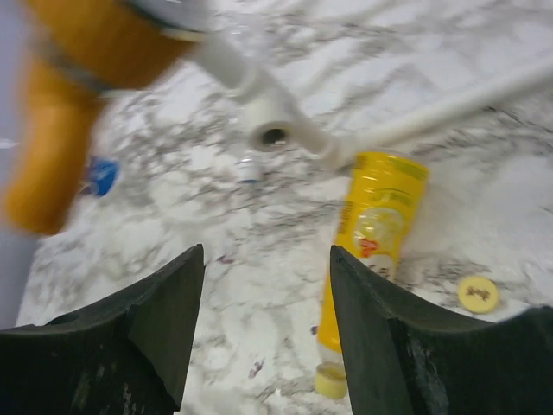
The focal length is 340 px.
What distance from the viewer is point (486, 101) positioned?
30.2 centimetres

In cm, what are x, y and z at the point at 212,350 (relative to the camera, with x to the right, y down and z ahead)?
(-8.1, 16.9, 40.6)

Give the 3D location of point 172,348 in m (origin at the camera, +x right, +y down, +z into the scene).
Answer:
(-0.033, 0.043, 0.104)

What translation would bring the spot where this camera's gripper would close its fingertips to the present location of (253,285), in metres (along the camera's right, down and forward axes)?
(-0.024, 0.069, 0.249)

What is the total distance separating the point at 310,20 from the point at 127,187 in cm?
39.5

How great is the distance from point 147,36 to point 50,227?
0.07 m

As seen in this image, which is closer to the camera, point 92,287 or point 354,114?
point 354,114

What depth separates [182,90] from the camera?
22.37 inches

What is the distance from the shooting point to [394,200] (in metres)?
0.27

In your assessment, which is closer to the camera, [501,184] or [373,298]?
[373,298]

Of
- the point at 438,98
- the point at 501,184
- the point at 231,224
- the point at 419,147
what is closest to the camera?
the point at 501,184

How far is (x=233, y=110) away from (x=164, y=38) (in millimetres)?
431

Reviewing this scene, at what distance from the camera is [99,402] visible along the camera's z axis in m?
0.07

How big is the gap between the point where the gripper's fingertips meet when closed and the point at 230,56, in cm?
14.2

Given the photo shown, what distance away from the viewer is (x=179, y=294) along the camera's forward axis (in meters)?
0.11

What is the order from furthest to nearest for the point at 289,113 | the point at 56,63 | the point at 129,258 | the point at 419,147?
the point at 129,258, the point at 419,147, the point at 289,113, the point at 56,63

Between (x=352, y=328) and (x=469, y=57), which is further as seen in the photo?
(x=469, y=57)

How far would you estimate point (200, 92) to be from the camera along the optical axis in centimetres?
54.3

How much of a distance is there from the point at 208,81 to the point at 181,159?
0.436ft

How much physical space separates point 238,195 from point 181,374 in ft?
1.12

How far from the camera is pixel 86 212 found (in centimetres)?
63.3

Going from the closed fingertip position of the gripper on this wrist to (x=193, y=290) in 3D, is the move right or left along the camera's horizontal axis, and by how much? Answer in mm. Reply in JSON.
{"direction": "left", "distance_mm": 27}

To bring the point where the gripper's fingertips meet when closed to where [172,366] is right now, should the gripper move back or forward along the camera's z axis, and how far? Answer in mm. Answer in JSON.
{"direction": "back", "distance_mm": 45}

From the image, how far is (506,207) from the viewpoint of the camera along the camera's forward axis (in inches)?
11.23

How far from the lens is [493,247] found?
283mm

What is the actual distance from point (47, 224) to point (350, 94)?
359mm

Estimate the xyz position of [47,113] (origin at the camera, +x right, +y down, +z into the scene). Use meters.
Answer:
(-0.064, -0.027, 0.092)
